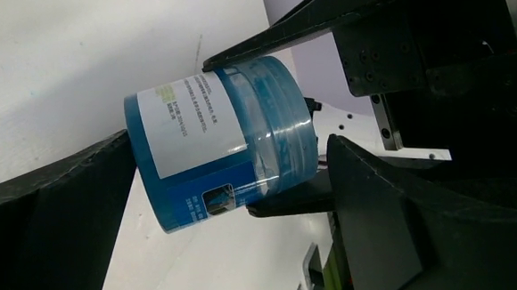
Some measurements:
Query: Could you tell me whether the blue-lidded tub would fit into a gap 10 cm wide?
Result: yes
